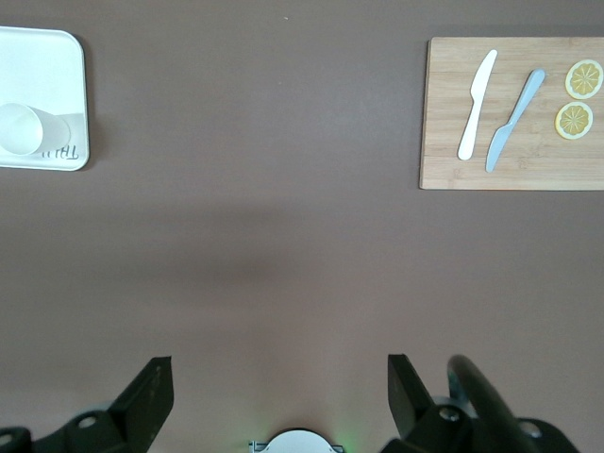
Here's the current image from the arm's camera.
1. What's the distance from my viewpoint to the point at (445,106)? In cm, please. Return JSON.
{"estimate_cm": 58.7}
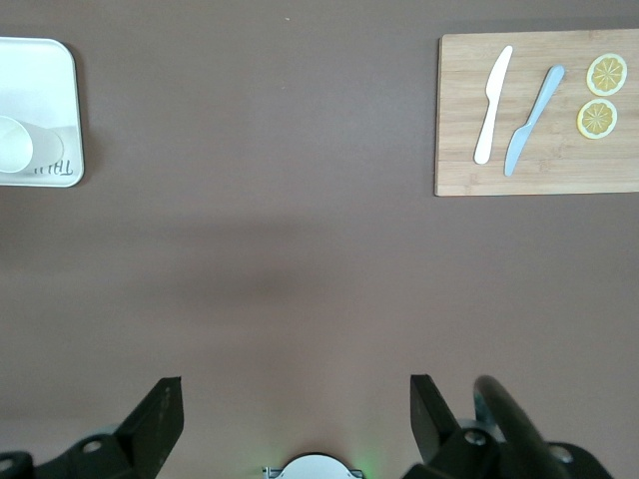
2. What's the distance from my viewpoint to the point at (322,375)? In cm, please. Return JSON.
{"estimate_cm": 68.9}
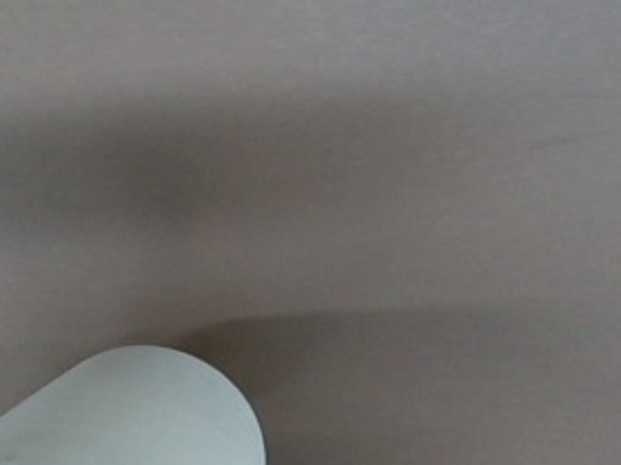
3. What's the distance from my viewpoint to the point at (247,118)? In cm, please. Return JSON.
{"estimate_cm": 20.8}
